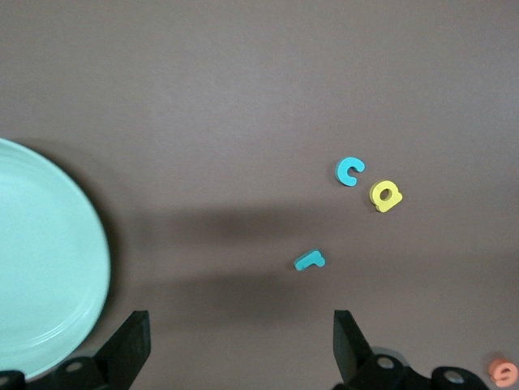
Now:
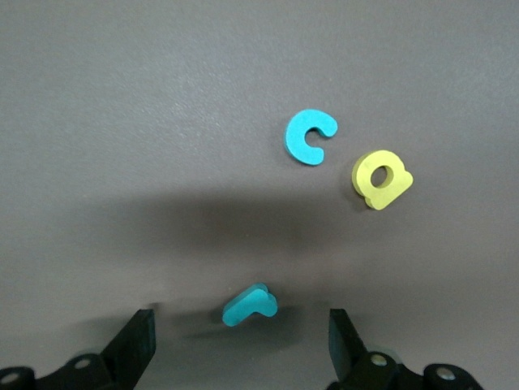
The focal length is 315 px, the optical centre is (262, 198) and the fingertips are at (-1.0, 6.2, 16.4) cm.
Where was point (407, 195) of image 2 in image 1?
[398, 205]
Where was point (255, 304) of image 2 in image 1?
[313, 259]
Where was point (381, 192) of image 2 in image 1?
[384, 202]
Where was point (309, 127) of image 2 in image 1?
[349, 166]
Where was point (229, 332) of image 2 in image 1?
[297, 274]
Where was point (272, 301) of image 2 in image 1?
[323, 258]
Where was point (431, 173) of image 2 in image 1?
[412, 194]
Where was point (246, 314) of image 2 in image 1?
[308, 264]
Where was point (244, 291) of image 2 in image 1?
[307, 252]
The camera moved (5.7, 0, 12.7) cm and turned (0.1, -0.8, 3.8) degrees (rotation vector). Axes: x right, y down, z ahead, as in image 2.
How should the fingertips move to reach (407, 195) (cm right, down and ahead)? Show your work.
In image 1: (398, 205)
Lens distortion: small
Corrected for the turn = (398, 205) rotated by (-0.1, 0.8, -3.8) degrees = (403, 196)
Parallax in x = 403 - 407 = -4 px, too small to triangulate
Estimated depth ≈ 16.0 cm
Right of the camera = (x - centre x) * depth / focal length = (407 - 262) * 16.0 / 315 = 7.4 cm
Down from the camera = (y - centre y) * depth / focal length = (195 - 198) * 16.0 / 315 = -0.2 cm
From the fingertips = (right, down, depth) - fingertips = (7.4, -0.2, 16.0) - (-1.0, 6.2, 16.4) = (8.4, -6.4, -0.4) cm
Between the fingers? no
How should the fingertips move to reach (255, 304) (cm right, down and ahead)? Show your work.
In image 1: (313, 259)
Lens distortion: small
Corrected for the turn = (313, 259) rotated by (-0.1, 0.8, -3.8) degrees = (322, 256)
Parallax in x = 322 - 255 = 67 px
Pixels from centre = 322 - 262 = 60 px
Depth = (focal length * move right - pixels from centre * move ahead) / parallax = (315 * 5.7 - 60 * 12.7) / 67 = (1795.5 - 762) / 67 = 1033.5 / 67 = 15.4 cm
Right of the camera = (x - centre x) * depth / focal length = (255 - 262) * 15.4 / 315 = -0.3 cm
Down from the camera = (y - centre y) * depth / focal length = (304 - 198) * 15.4 / 315 = 5.2 cm
From the fingertips = (right, down, depth) - fingertips = (-0.3, 5.2, 15.4) - (-1.0, 6.2, 16.4) = (0.7, -1.0, -1.0) cm
Between the fingers? maybe
